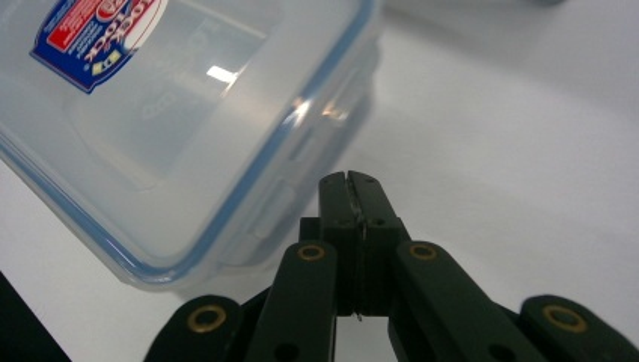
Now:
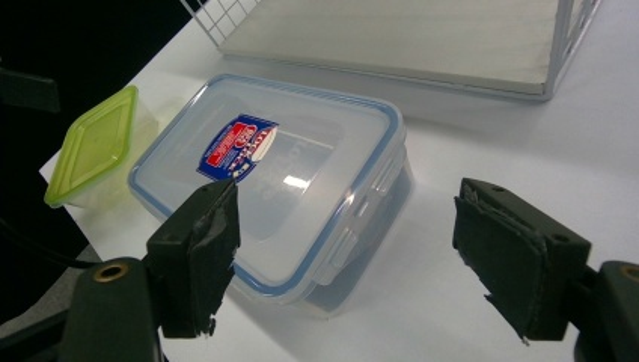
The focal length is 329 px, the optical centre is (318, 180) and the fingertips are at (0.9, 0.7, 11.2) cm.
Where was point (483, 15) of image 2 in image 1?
out of view
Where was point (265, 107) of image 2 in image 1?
out of view
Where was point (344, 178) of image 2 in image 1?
[279, 94]
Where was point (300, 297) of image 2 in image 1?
[202, 282]
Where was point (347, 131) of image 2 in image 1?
[289, 12]
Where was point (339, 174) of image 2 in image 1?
[272, 85]
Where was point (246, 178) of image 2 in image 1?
[114, 79]
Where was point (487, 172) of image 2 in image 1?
[469, 97]
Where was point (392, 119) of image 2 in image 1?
[364, 1]
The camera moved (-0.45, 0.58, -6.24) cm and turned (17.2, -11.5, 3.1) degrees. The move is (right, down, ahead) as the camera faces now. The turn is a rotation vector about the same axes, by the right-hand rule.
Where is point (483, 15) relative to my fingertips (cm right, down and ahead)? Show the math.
Match in image 1: out of view, so can't triangulate
Depth by eye ≈ 26.4 cm
Right of the camera ≈ 13.3 cm
Down from the camera ≈ -13.4 cm
Offset = (right, down, depth) − fingertips = (13.3, -13.4, 26.4) − (0.9, 0.7, 11.2) = (12.4, -14.1, 15.2) cm
Would closing now pinch that exact spot? no
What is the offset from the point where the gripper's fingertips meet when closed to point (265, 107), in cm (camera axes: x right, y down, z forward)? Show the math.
Match in image 1: out of view, so can't triangulate
Depth by eye ≈ 22.3 cm
Right of the camera = (x − centre x) × depth / focal length = (265 − 318) × 22.3 / 329 = -3.6 cm
Down from the camera = (y − centre y) × depth / focal length = (107 − 180) × 22.3 / 329 = -4.9 cm
Offset = (right, down, depth) − fingertips = (-3.6, -4.9, 22.3) − (0.9, 0.7, 11.2) = (-4.5, -5.6, 11.1) cm
Would closing now pinch that exact spot? no
